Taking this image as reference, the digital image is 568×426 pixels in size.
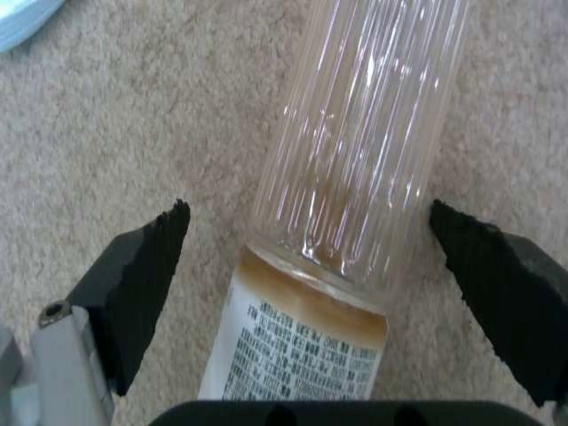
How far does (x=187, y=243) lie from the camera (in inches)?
5.50

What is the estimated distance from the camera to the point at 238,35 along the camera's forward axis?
142 millimetres

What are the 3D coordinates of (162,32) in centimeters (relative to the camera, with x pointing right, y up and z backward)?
(-6.5, 7.2, -15.2)

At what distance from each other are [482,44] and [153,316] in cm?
14.5

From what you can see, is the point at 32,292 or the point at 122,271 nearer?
the point at 122,271

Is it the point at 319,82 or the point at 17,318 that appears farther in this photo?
the point at 17,318

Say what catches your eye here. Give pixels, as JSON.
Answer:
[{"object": "small clear bottle", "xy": [349, 148]}]

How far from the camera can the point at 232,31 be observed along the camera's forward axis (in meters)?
0.143

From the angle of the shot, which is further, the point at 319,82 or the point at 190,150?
the point at 190,150

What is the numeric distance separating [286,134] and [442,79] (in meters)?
0.066

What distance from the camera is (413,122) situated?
113mm

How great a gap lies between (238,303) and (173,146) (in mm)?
87

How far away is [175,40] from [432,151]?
0.131m

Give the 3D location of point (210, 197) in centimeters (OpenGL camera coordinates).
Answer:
(-3.5, 0.6, -13.8)

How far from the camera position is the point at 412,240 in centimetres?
11.5

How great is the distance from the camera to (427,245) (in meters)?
0.114

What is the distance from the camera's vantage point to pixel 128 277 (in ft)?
0.254

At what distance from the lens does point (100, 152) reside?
0.508ft
